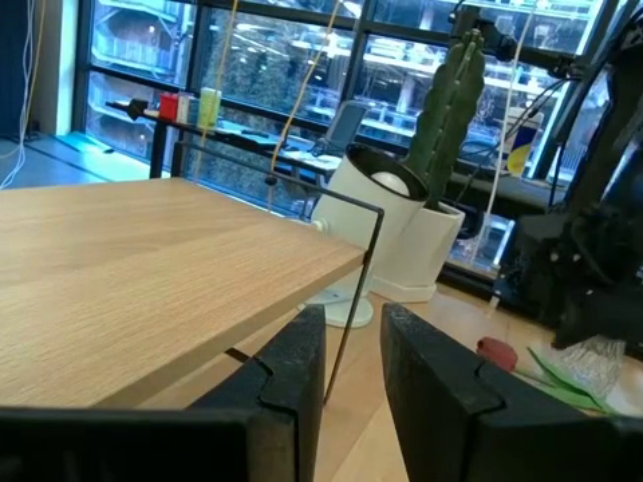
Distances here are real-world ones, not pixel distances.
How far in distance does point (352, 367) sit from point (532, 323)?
385mm

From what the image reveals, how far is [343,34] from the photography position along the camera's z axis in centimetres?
349.4

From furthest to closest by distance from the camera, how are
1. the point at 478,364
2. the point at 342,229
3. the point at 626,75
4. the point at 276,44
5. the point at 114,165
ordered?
the point at 114,165
the point at 276,44
the point at 626,75
the point at 342,229
the point at 478,364

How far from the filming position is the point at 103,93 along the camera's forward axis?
436.6 centimetres

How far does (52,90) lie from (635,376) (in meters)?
5.048

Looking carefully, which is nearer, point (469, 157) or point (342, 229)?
point (342, 229)

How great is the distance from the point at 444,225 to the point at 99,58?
475.7cm

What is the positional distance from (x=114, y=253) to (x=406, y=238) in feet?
1.460

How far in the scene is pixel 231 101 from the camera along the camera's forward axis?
3759mm

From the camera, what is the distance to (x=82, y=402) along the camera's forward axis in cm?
12.5

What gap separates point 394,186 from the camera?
1.660 ft

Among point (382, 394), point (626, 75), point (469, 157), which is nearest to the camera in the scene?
point (382, 394)

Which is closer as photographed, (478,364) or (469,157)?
(478,364)

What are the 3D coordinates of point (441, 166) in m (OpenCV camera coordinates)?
(0.167, -0.104, 0.615)

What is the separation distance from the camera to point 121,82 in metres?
4.291

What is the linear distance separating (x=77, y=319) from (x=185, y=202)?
7.08 inches

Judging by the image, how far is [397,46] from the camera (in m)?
3.422

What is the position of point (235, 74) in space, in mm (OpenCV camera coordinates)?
(-752, -1443, 3728)

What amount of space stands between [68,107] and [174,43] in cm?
137.8

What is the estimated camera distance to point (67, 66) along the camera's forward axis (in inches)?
165.78

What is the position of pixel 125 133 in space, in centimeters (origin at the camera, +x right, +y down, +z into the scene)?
(-202.4, -111.1, 437.5)

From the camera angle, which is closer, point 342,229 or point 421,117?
point 342,229

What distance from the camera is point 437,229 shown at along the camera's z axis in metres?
0.601
